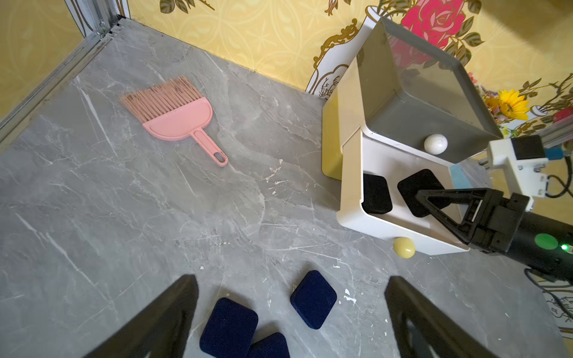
what's the forward distance to the white knob from the fingertips along the gripper's axis
22.2 cm
The white knob right of the gripper? True or false?
True
